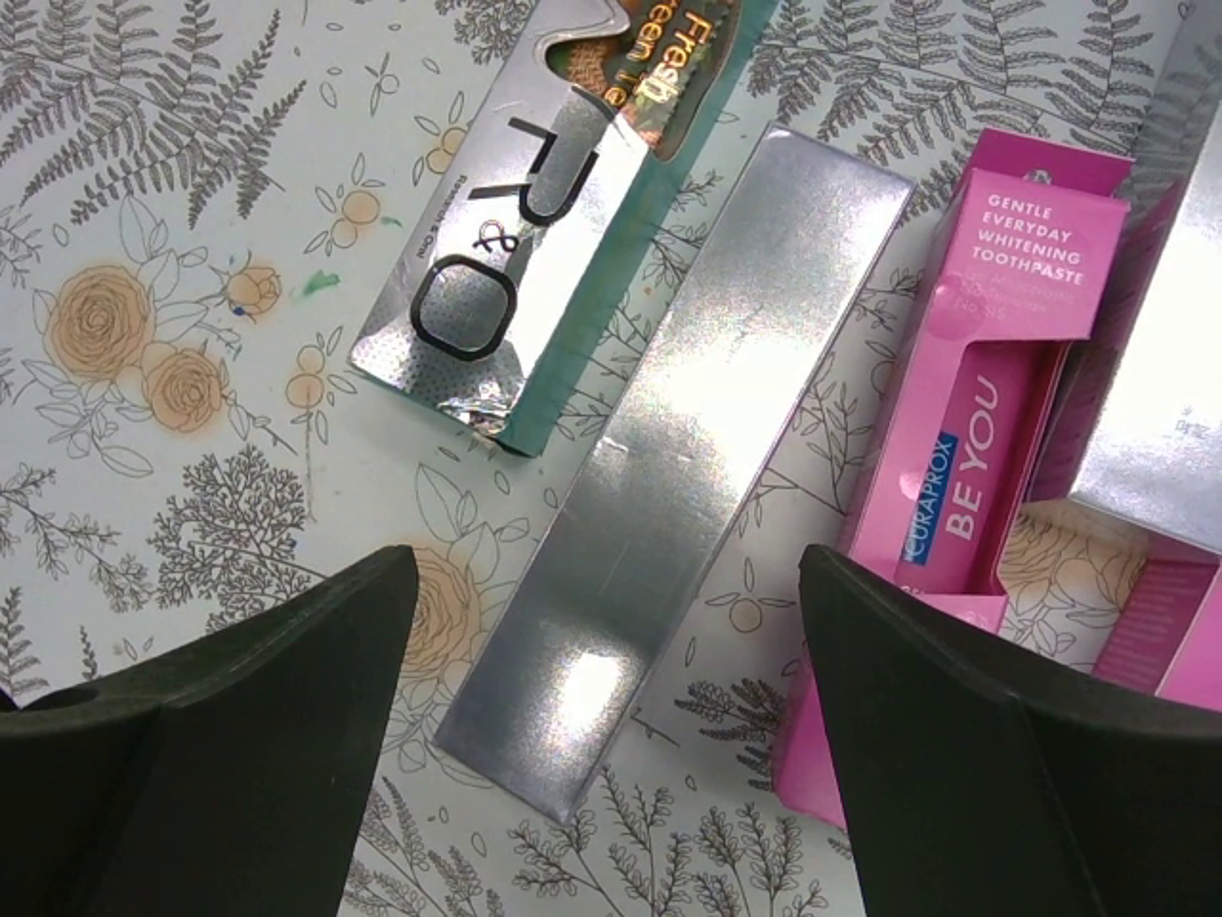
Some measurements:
Prompt: longest dimension the silver box at [621, 562]
(in inches) Round it. Leave out the unit.
Response: 6

Prompt: need distance the pink box at [1028, 230] to the silver box at [621, 562]
(in inches) Round it. Leave out the unit.
Response: 5

Prompt: Planning a pinch grasp: is the silver box at [621, 562] narrower than the 2 inches finger gap?
Response: yes

